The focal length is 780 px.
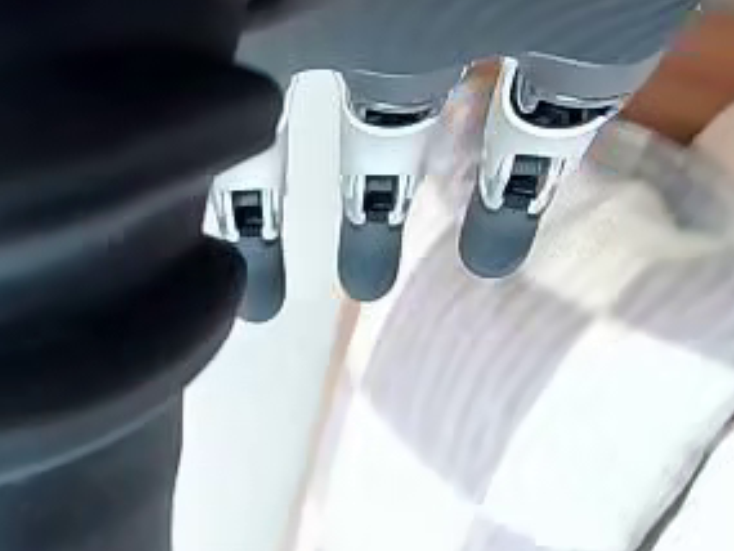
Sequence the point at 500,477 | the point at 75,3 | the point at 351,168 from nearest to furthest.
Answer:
the point at 75,3
the point at 351,168
the point at 500,477

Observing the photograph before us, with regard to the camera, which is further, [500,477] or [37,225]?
[500,477]

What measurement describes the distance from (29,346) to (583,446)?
0.408 metres

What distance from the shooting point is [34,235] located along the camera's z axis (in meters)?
0.049

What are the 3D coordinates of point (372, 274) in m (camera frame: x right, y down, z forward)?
(0.001, 0.000, 0.184)

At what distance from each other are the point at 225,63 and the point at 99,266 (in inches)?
0.74

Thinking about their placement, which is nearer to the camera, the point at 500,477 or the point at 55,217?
the point at 55,217

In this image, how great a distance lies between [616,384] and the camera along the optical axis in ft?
1.376

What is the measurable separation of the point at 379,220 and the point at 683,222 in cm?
36.9

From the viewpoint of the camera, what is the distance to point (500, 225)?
168mm

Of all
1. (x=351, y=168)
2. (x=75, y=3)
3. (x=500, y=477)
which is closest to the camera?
(x=75, y=3)

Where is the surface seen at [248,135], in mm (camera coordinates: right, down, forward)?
(-10, -11, 64)

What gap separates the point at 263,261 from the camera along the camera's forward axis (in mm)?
151

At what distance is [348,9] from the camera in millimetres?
84

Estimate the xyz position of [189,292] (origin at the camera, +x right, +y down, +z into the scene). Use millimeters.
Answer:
(-15, 1, 64)

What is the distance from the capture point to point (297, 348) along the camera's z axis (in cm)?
82.3

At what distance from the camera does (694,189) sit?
0.515 meters

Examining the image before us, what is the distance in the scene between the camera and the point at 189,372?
0.210 feet

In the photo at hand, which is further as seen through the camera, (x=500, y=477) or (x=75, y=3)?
(x=500, y=477)

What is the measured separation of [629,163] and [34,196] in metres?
0.553

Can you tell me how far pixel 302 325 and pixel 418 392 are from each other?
0.334 metres

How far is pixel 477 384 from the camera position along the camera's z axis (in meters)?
0.463

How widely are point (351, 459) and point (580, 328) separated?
19.2 cm
